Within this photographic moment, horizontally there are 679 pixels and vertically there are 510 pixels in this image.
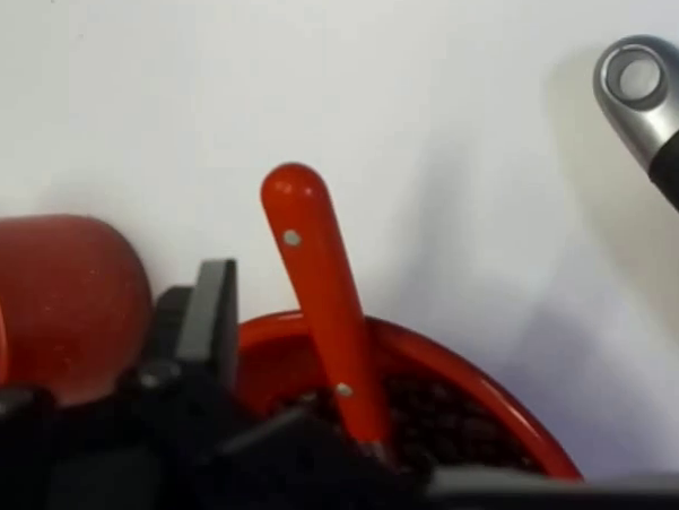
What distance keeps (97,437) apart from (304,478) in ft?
0.114

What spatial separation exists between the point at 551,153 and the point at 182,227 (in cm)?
14.8

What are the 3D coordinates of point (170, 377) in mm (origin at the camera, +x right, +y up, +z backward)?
(-23, -17, -114)

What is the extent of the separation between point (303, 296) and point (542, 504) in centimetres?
12.8

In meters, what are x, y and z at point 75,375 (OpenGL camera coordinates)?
(-0.097, -0.044, -0.304)

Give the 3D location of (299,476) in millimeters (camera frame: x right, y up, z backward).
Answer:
(-4, -24, -91)

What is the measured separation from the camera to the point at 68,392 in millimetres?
303

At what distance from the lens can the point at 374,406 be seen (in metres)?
0.246

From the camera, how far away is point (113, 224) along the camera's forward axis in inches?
13.59

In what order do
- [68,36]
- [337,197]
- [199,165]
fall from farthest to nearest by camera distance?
[68,36] → [199,165] → [337,197]

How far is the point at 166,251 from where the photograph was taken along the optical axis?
1.095 ft

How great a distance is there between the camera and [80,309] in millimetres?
303

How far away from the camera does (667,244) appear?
0.802ft

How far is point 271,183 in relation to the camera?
20.1cm

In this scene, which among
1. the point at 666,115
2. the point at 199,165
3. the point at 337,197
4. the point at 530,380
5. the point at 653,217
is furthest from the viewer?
the point at 199,165

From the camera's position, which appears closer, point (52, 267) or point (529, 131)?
point (529, 131)

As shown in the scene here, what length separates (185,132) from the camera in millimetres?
322

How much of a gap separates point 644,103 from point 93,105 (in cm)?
22.3

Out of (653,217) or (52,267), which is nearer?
(653,217)

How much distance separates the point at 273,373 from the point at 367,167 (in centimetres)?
7.9

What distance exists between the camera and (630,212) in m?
0.248

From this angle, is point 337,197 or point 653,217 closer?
point 653,217

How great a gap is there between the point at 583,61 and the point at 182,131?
15.5 cm
